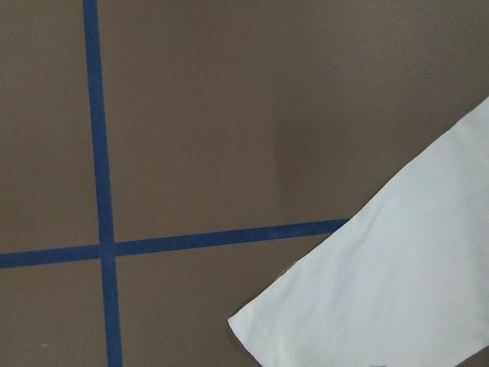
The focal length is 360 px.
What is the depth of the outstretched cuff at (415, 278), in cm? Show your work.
Real size ~ 14.7 cm
Edges: (358, 212), (478, 351)
Size in the image = sqrt((478 - 358)**2 + (351 - 212)**2) = 184 px
Depth = focal length * real size / size in the image = 360 * 14.7 / 184 = 28.8 cm
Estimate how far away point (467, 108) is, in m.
0.288
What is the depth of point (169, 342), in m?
0.250
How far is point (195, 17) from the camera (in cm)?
26.3
